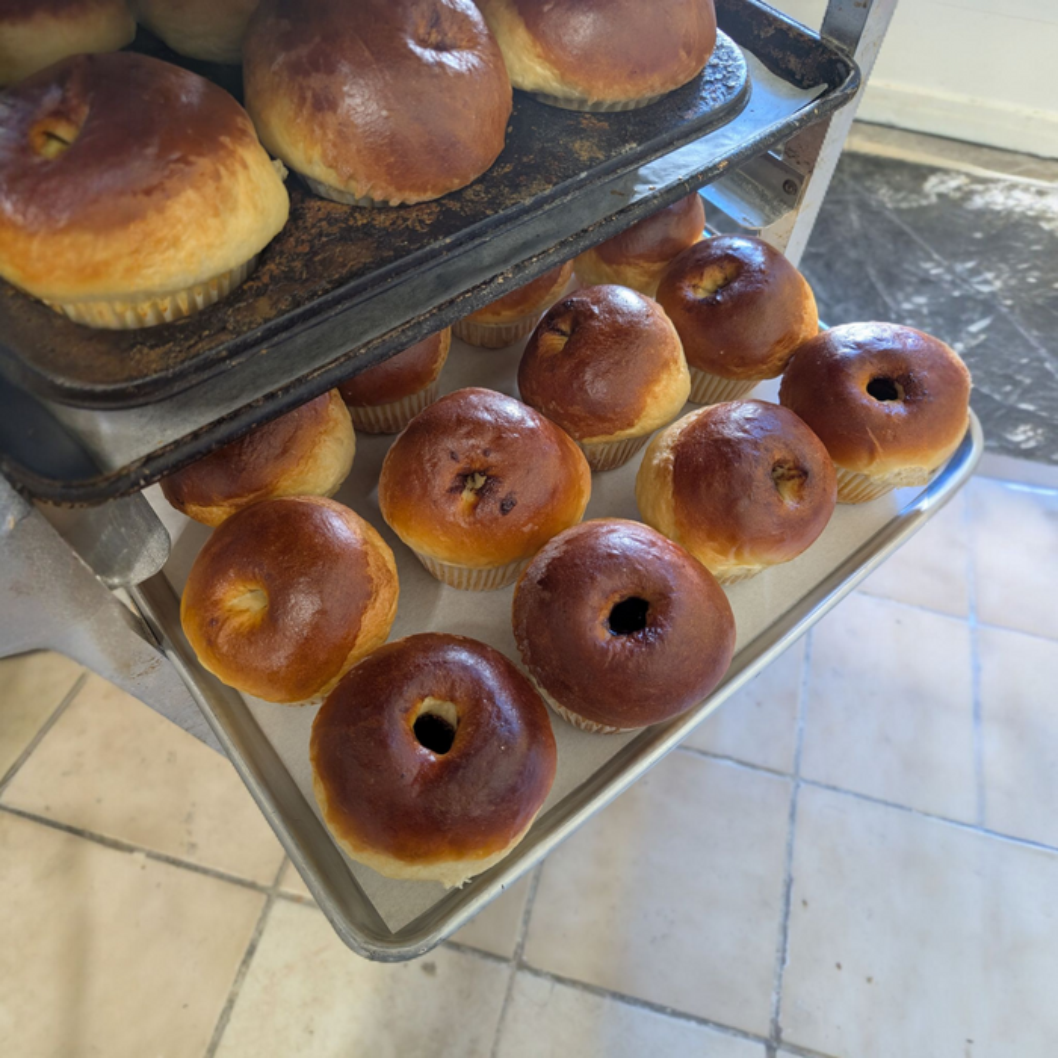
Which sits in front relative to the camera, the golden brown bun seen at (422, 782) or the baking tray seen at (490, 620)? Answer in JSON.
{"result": "golden brown bun"}
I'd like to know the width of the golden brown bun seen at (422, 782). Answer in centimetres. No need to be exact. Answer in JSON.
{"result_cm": 11}
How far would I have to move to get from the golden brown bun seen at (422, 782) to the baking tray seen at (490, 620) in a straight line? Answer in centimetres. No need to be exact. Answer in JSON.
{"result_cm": 14}
